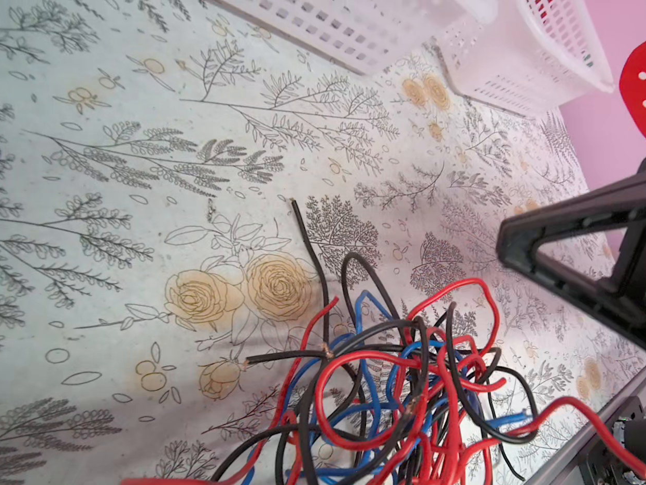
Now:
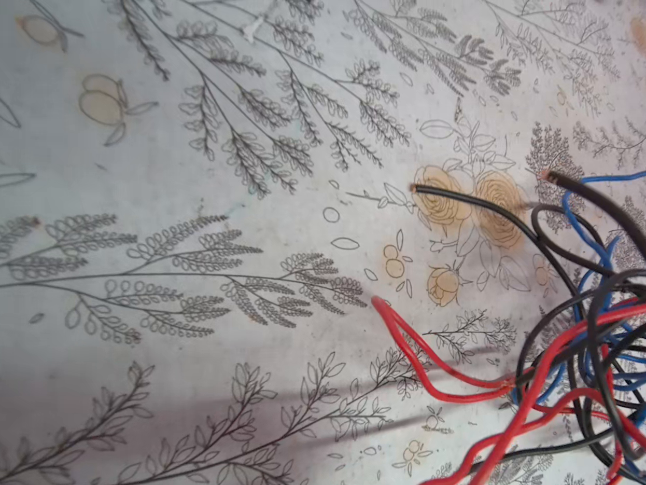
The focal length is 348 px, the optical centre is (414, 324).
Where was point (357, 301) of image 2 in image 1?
[107, 429]
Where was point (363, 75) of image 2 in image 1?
[80, 210]
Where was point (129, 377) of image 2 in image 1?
out of view
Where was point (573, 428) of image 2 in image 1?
hidden
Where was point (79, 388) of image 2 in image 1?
out of view
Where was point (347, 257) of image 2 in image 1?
[86, 390]
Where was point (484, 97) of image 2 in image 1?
[242, 190]
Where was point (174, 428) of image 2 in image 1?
out of view
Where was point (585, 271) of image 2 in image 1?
[392, 311]
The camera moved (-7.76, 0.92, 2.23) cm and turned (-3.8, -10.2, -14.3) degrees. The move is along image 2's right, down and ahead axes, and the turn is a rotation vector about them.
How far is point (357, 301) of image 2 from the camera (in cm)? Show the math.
Match in image 1: (107, 429)
Lens distortion: small, but non-square pixels can throw off triangulation
Depth by eye ≈ 13.7 cm
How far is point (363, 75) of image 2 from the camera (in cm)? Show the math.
Match in image 1: (80, 210)
Lens distortion: small, but non-square pixels can throw off triangulation
Depth by eye ≈ 14.6 cm
